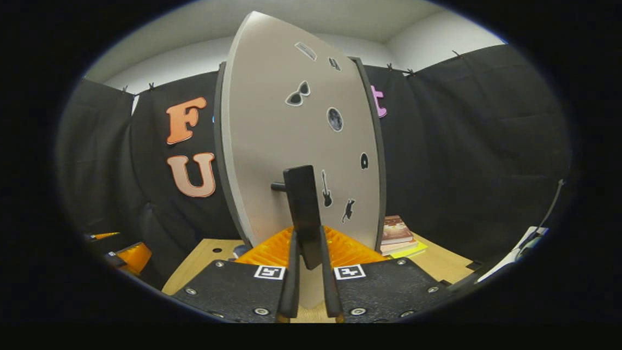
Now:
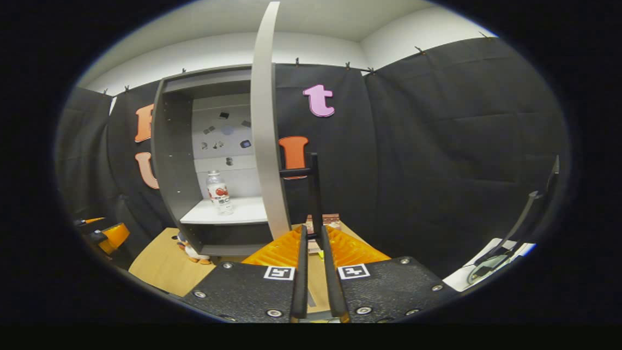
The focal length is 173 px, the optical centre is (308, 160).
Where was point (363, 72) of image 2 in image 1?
[405, 74]
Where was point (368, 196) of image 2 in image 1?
[418, 199]
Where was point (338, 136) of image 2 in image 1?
[390, 137]
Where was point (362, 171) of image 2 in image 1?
[413, 173]
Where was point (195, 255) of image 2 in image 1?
hidden
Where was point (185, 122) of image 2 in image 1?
hidden
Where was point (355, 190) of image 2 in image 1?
[406, 193]
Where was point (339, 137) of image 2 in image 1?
[392, 138]
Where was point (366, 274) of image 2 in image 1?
on the gripper
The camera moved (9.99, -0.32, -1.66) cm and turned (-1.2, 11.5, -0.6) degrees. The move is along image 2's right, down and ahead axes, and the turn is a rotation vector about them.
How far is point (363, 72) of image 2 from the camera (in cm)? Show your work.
Match in image 1: (405, 74)
Lens distortion: too large to triangulate
Estimated depth ≈ 96.9 cm
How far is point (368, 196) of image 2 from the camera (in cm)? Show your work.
Match in image 1: (418, 199)
Lens distortion: too large to triangulate
Estimated depth ≈ 100.0 cm
